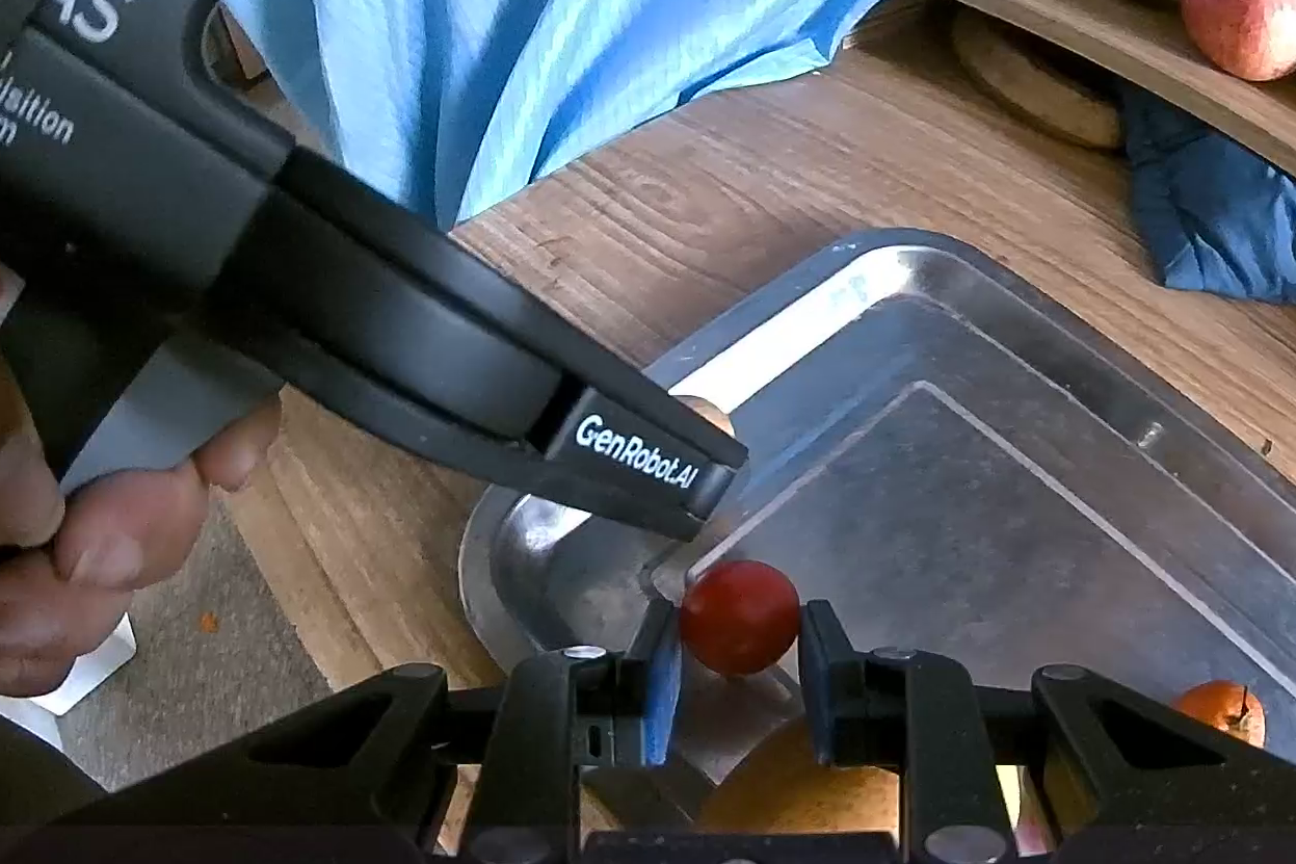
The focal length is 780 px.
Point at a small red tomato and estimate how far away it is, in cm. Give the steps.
Pixel: (739, 616)
Edge pixels: (679, 618), (799, 618)
Apparent size = 799 − 679 = 120 px
Real size ≈ 2.1 cm
Distance from the camera = focal length × real size ÷ apparent size = 780 × 2.1 ÷ 120 = 13.7 cm
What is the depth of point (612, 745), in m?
0.10
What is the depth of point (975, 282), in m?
0.26
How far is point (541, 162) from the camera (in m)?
0.31
